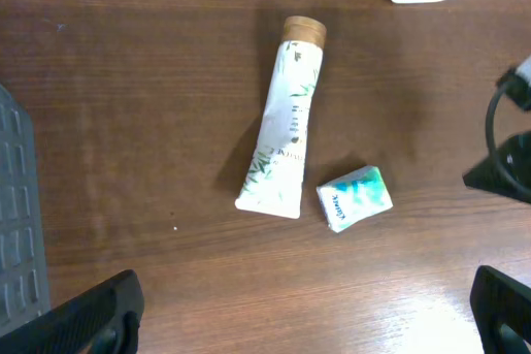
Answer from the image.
Operator: If a pointer moved straight across the picture from right to left, would it pass the white tube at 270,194 before the green packet at 355,197?
Robot: No
Operator: If someone at the camera is told to take the leftmost of the two, which do they pick, the green packet at 355,197 or the white tube?
Robot: The white tube
Operator: If you faced the camera, which of your ears, left or right, would be nearer to the grey ribbed bin at 13,287?
Robot: Right
Operator: Is a leftward sweep from the image centre the one that risks meeting the grey ribbed bin at 13,287?
Robot: Yes
